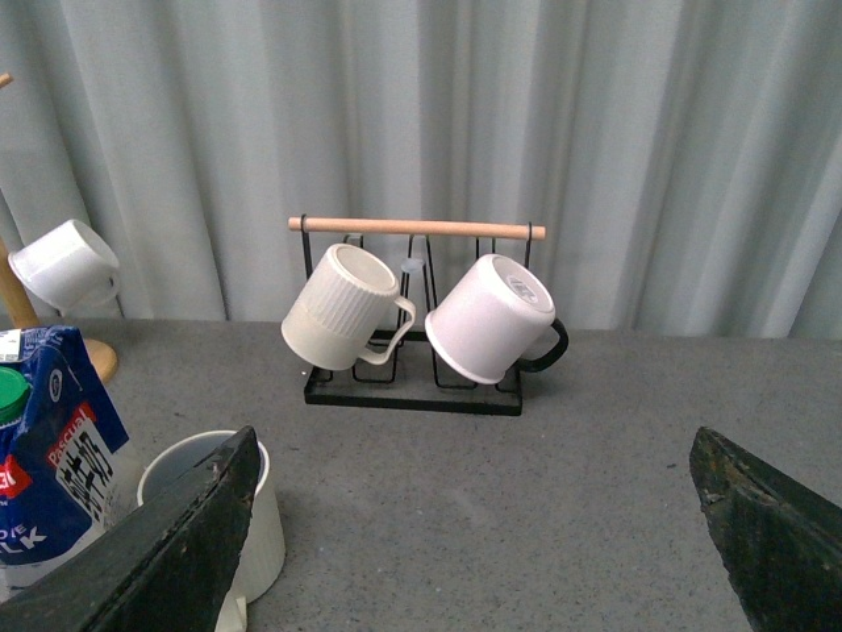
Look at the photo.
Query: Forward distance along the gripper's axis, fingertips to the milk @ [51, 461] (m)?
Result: Looks like 0.112 metres.
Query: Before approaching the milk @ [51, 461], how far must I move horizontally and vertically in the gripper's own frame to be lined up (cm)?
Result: The gripper should go 19.2 centimetres left and 11.9 centimetres down.
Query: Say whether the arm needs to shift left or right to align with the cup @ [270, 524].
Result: Going by the photo, left.
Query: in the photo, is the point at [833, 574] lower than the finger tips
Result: Yes.
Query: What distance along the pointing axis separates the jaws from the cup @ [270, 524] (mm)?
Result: Estimated 164 millimetres.
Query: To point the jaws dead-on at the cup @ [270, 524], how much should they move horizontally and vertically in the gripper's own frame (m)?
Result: To center the cup @ [270, 524] on the tool axis, the gripper moves 0.112 metres left and 0.230 metres down.
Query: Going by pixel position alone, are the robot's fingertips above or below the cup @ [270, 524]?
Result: In the picture, the robot's fingertips are above the cup @ [270, 524].
